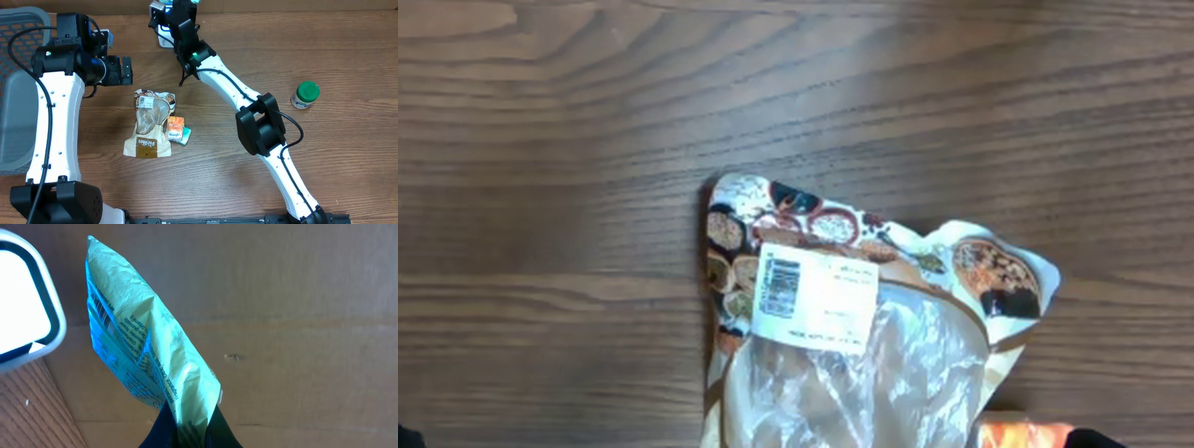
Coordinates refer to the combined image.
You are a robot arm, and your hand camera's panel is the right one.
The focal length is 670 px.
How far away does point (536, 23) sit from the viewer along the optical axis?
290mm

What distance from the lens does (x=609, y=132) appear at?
299mm

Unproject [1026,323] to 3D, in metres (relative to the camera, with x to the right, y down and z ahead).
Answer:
(0.097, 0.042, 0.291)

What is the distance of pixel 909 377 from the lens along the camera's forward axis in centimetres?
27.9

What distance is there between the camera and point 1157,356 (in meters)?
0.357

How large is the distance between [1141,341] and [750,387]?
207mm

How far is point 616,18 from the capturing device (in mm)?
297

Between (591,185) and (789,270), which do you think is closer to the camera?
(789,270)

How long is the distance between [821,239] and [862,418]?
77mm

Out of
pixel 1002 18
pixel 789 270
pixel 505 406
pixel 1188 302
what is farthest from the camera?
pixel 1188 302

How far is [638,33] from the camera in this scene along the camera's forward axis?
0.300 metres

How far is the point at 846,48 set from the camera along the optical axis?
12.55 inches

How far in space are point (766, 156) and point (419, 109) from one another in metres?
0.158

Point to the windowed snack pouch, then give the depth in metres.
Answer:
[854, 406], 0.282 metres

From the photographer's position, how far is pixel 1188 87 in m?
0.354

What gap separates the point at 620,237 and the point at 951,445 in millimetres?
168

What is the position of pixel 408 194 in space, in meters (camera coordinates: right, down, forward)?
(-0.173, -0.013, 0.283)

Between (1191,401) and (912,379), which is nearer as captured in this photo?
(912,379)
